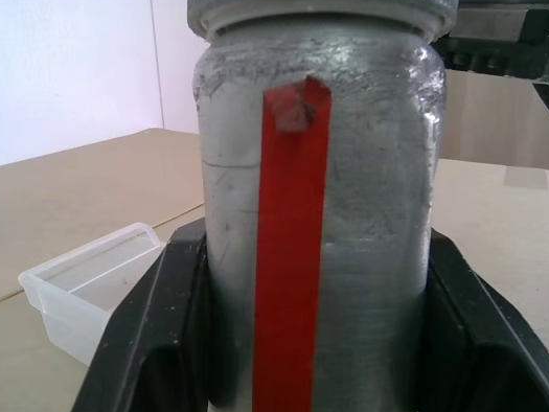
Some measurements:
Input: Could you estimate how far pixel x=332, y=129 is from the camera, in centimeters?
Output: Pixel x=332, y=129 sits about 5.9 centimeters away.
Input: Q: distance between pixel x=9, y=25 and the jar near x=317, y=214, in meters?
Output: About 0.802 meters, straight-line.
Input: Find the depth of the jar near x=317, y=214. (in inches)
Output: Estimated at 2.3 inches.
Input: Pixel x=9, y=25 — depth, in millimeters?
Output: About 658 millimeters from the camera.
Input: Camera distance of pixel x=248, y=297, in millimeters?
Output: Close to 66 millimeters.
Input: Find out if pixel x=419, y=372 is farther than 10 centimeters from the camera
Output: No.
